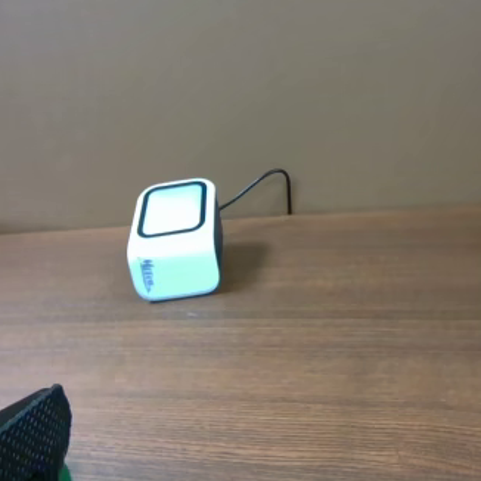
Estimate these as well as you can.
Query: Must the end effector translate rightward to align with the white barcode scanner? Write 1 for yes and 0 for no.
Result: 0
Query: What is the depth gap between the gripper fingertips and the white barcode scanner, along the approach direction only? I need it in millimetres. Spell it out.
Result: Three hundred sixty-two millimetres
